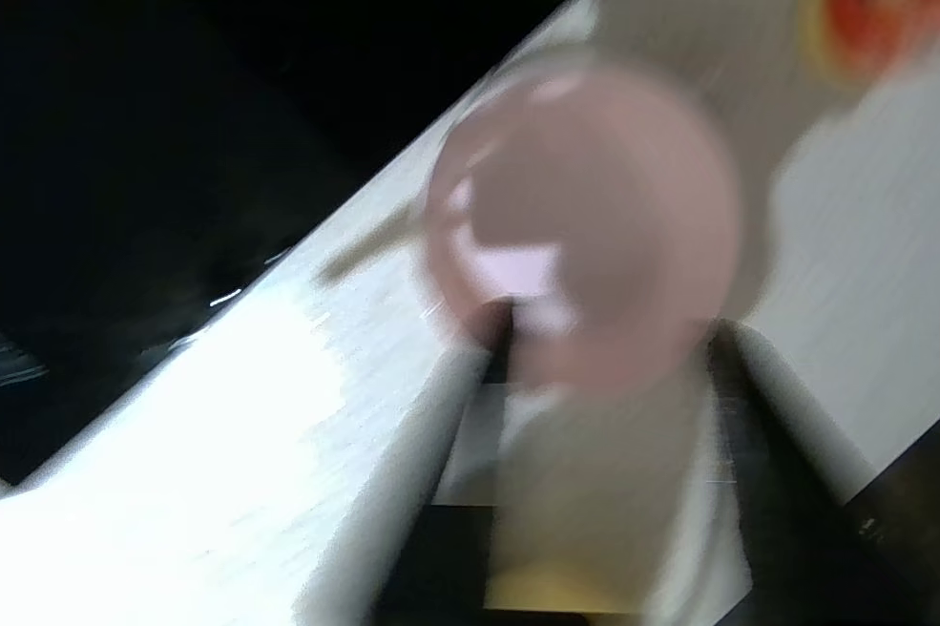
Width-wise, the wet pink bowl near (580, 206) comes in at 145 mm.
